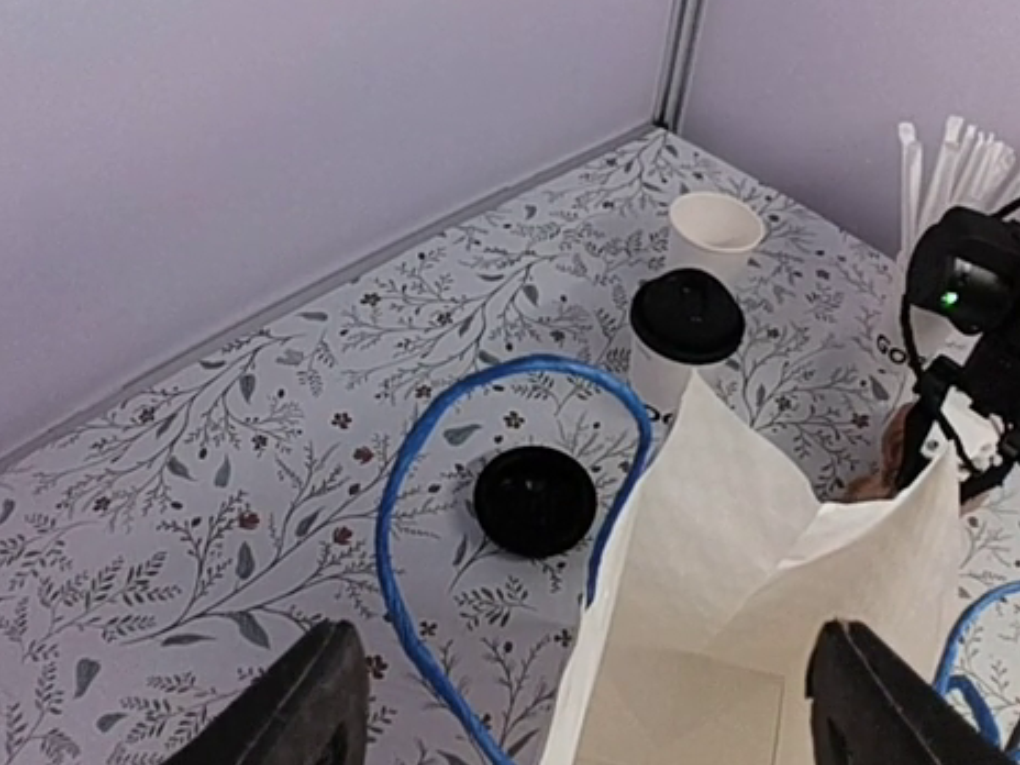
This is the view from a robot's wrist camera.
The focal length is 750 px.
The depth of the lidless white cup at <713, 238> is 68.7 cm.
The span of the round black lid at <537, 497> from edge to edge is 8.9 cm.
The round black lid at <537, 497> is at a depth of 54.8 cm.
